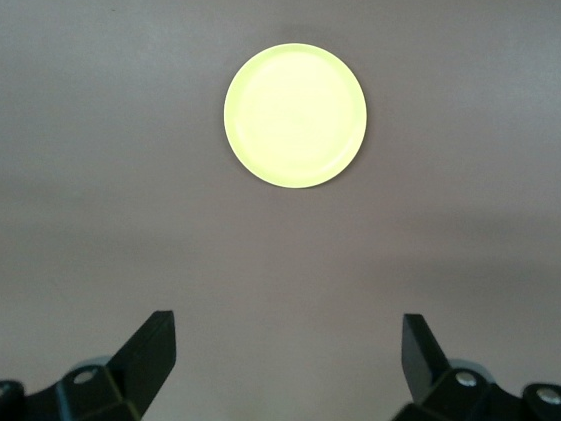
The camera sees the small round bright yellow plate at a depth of 51.1 centimetres.
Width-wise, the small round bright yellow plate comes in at 18.6 centimetres.
